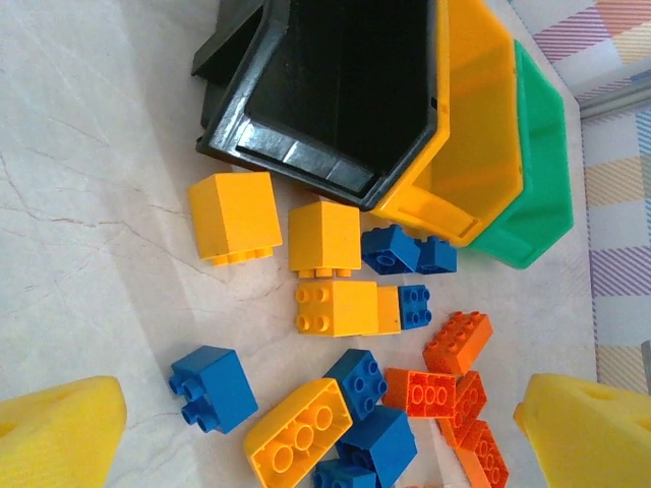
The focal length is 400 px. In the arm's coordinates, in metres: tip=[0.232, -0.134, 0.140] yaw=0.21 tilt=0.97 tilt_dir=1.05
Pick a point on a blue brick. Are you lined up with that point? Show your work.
Blue brick: at (209, 376)
Going straight down, the gripper lands at: (132, 365)
Gap right in the image ≈ 0.022 m
Gap up in the image ≈ -0.005 m
Image right, in the arm's axes = (cos(yaw), sin(yaw)) = (cos(0.21), sin(0.21)) = (0.978, 0.208)
Image up, in the arm's axes = (-sin(yaw), cos(yaw)) = (-0.208, 0.978)
Move = gap right * image right + gap up * image up = 0.022 * (0.978, 0.208) + (-0.005) * (-0.208, 0.978) = (0.023, 0.000) m
Goal = tip + move = (0.232, -0.134) + (0.023, 0.000) = (0.255, -0.134) m
Length of the move = sqrt(0.023^2 + 0.000^2) = 0.023 m
Lined up (within 0.02 m)? 0.023 >= 0.02, so no
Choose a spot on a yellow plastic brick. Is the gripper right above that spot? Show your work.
Yellow plastic brick: at (288, 441)
Going straight down, the gripper lands at: (132, 365)
Gap right in the image ≈ 0.076 m
Gap up in the image ≈ -0.043 m
Image right, in the arm's axes = (cos(yaw), sin(yaw)) = (cos(0.21), sin(0.21)) = (0.978, 0.208)
Image up, in the arm's axes = (-sin(yaw), cos(yaw)) = (-0.208, 0.978)
Move = gap right * image right + gap up * image up = 0.076 * (0.978, 0.208) + (-0.043) * (-0.208, 0.978) = (0.083, -0.026) m
Goal = tip + move = (0.232, -0.134) + (0.083, -0.026) = (0.315, -0.160) m
Length of the move = sqrt(0.083^2 + (-0.026)^2) = 0.087 m
Lined up (within 0.02 m)? 0.087 >= 0.02, so no
